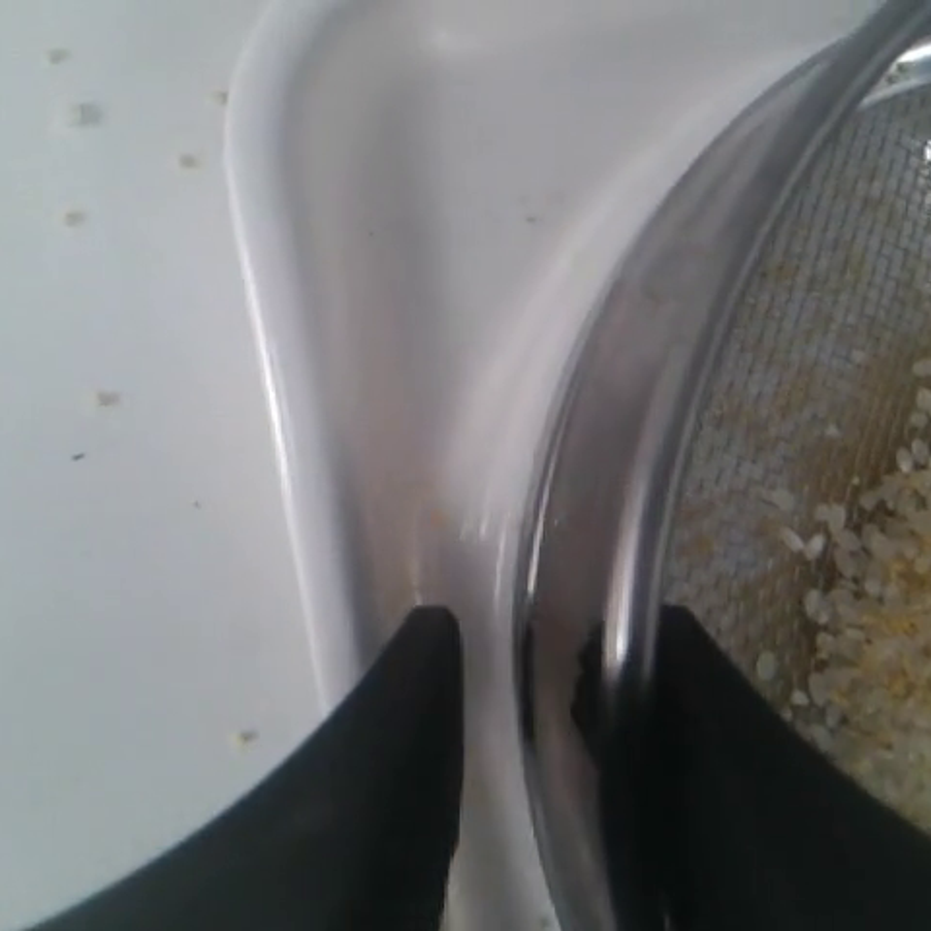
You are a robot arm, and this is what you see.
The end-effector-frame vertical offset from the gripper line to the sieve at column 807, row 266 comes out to 4 cm up.
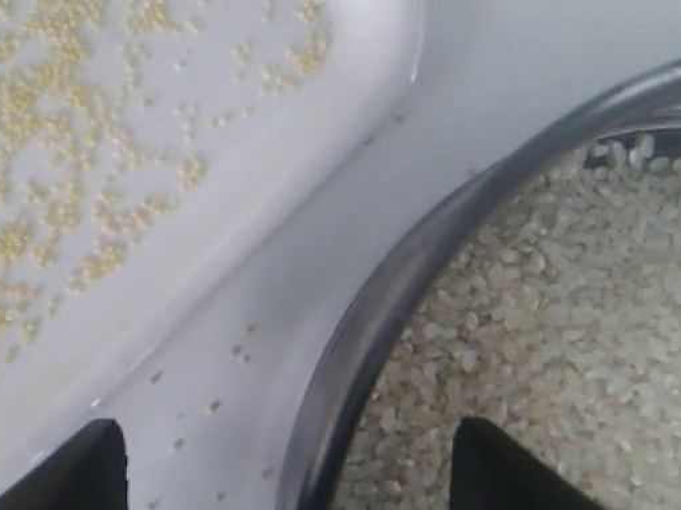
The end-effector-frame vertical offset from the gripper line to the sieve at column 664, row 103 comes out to 6 cm up.
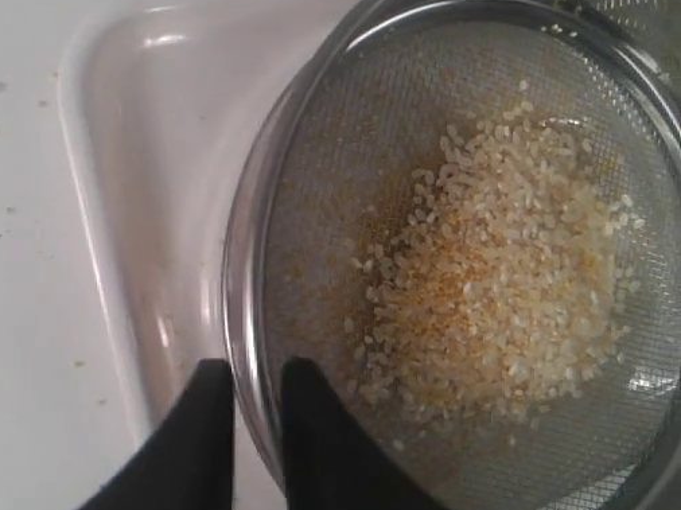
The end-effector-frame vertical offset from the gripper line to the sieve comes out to 6 cm up.
